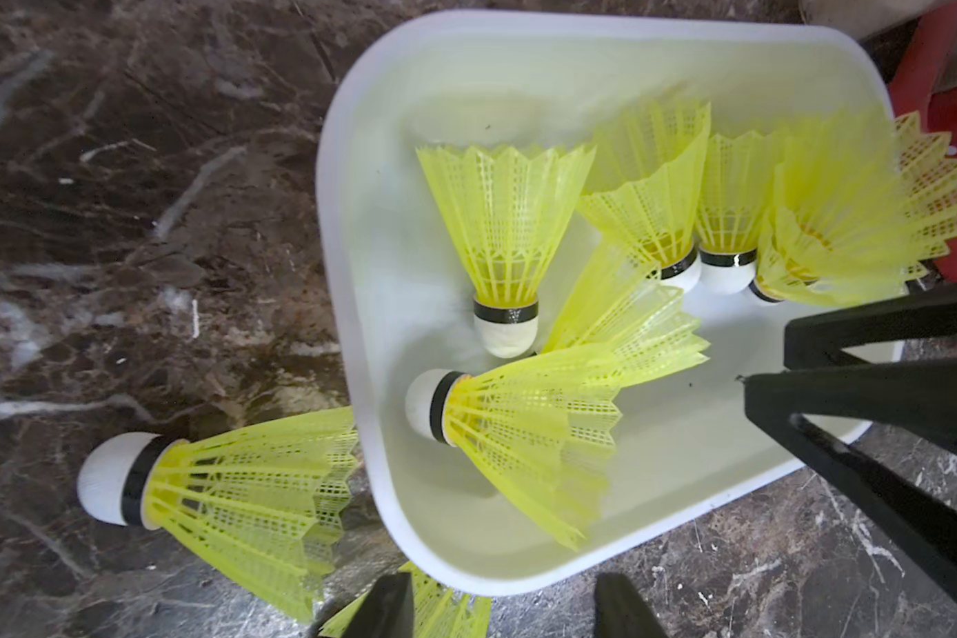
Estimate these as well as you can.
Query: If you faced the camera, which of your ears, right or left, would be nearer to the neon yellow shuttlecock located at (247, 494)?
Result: Right.
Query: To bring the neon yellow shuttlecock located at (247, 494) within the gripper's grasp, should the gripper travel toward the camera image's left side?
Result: Yes.
